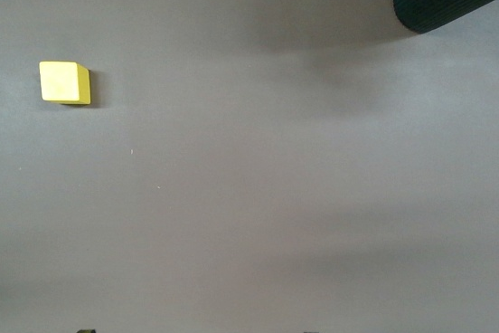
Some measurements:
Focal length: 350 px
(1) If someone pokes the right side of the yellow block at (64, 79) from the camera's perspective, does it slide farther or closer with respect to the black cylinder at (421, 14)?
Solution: Farther.
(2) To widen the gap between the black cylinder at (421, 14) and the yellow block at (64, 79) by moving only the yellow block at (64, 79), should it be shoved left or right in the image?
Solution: Left.
